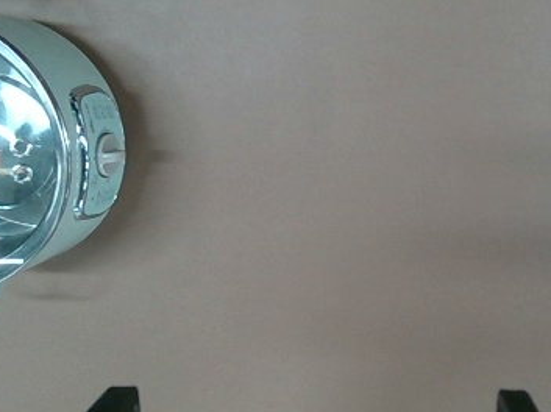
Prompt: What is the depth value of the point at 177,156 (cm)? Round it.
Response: about 66 centimetres

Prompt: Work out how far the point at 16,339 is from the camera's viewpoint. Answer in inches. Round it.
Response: about 29 inches

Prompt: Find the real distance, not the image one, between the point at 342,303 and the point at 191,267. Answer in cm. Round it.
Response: about 17 centimetres

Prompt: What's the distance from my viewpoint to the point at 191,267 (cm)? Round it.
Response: about 68 centimetres

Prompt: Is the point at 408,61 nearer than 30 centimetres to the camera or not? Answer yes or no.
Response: no

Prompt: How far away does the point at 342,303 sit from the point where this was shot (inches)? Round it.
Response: about 26 inches

